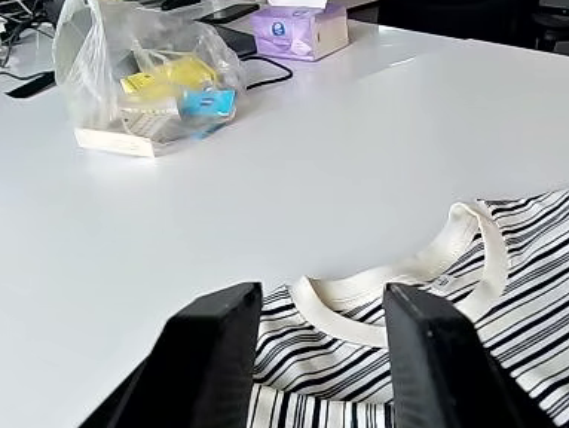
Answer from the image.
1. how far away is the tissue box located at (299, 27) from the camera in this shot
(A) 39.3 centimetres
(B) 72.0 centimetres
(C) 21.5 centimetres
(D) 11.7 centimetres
(B)
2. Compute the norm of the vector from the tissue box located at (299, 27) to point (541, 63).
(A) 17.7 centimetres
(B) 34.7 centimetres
(B)
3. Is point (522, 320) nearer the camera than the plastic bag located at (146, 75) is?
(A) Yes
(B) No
(A)
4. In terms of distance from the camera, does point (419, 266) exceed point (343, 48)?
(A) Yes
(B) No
(B)
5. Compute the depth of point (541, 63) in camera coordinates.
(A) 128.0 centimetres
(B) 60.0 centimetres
(B)
